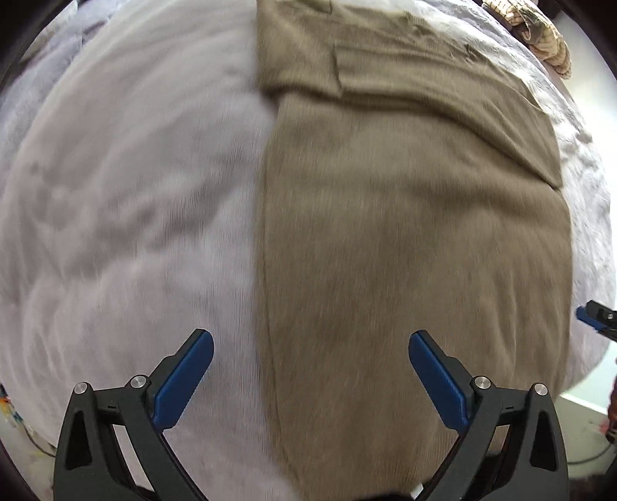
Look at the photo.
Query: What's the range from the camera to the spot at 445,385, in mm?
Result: ~69 mm
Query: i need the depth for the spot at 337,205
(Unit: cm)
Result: ~14.0 cm
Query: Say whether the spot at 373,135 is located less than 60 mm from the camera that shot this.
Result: no
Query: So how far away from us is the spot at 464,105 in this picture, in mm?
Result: ~161 mm
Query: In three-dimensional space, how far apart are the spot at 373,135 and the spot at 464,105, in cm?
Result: ~13.0 cm
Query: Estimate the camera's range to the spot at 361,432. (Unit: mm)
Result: ~134 mm
